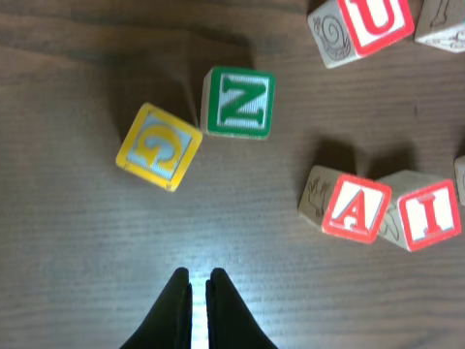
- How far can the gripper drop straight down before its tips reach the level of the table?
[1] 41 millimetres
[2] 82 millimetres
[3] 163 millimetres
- 2
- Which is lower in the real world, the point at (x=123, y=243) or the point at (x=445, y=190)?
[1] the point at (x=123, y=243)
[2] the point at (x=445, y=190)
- 1
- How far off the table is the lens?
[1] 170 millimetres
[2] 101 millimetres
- 1
